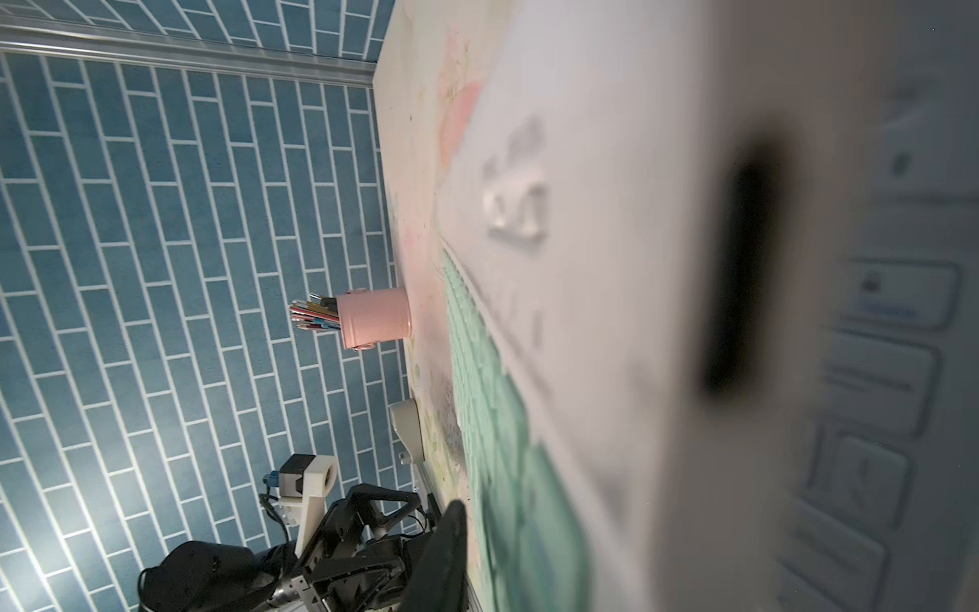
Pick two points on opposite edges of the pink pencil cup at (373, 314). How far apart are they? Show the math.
Actual size ≈ 8.3 cm
Edges: (370, 291), (378, 341)
Size in the image = √((378 − 370)² + (341 − 291)²) = 51 px
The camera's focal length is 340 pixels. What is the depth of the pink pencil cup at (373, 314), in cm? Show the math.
Depth = focal length × actual size ÷ size in the image = 340 × 8.3 ÷ 51 = 55.3 cm
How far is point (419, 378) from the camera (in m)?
0.613
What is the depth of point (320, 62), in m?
0.611
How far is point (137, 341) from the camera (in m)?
0.593
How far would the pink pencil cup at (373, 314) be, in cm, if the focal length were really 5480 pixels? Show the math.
Depth = focal length × actual size ÷ size in the image = 5480 × 8.3 ÷ 51 = 891.8 cm
